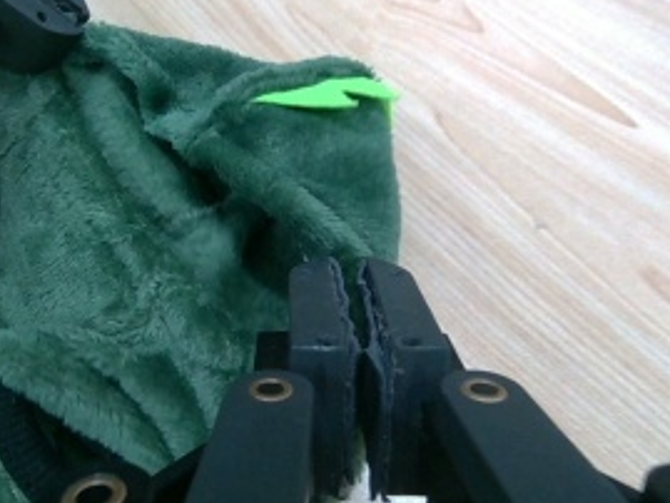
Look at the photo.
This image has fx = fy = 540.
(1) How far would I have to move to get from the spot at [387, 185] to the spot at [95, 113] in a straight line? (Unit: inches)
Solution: Roughly 3.1 in.
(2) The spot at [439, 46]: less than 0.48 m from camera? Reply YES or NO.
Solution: YES.
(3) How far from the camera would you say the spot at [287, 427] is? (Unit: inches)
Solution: Somewhere near 2.5 in.
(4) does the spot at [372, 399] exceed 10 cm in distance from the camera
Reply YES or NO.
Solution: NO.
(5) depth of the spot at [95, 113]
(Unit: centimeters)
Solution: That's 14.0 cm.
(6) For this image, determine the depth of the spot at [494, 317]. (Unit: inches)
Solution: The camera is 6.7 in from the spot at [494, 317].
